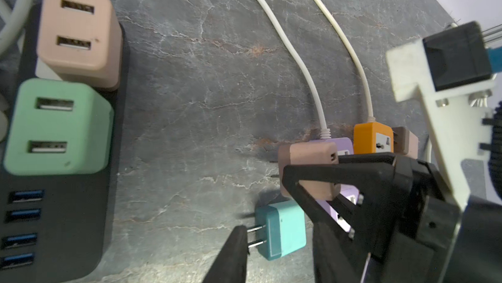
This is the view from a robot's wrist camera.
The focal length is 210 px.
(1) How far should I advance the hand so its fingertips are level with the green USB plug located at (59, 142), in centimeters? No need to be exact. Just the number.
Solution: 2
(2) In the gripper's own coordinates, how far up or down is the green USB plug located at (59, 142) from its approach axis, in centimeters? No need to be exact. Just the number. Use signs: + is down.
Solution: -4
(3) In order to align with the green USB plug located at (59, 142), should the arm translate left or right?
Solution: left
